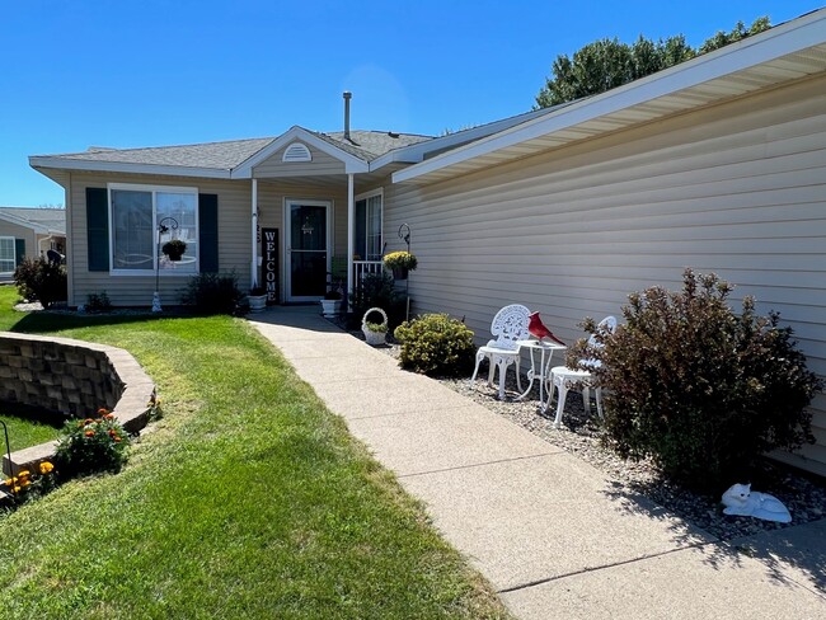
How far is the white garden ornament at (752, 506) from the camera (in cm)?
308.8
